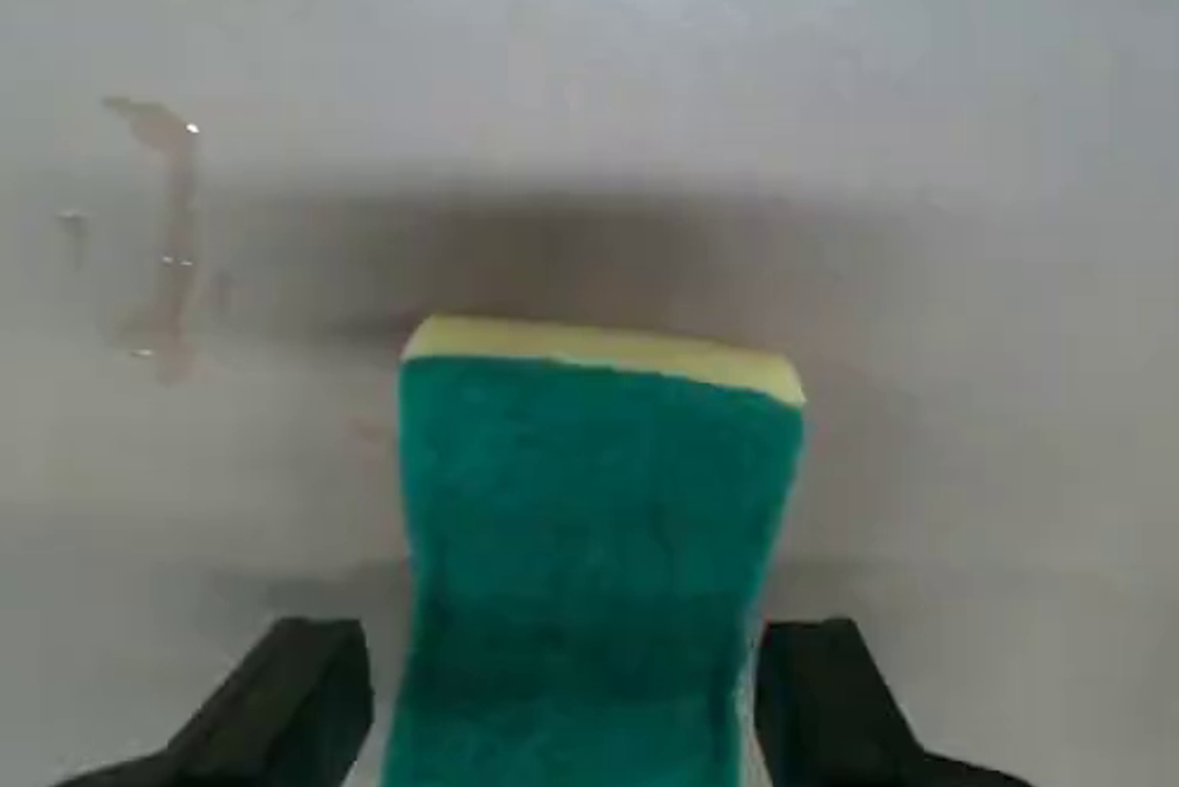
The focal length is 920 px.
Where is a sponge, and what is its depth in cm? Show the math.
Pixel: (598, 476)
Edge pixels: (417, 591), (748, 624)
Apparent size = √((748 - 417)² + (624 - 591)²) = 333 px
Actual size ≈ 5.8 cm
Distance = focal length · actual size / apparent size = 920 · 5.8 / 333 = 16.0 cm
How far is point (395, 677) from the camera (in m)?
0.192
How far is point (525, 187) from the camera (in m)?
0.167
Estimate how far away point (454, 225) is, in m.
0.169
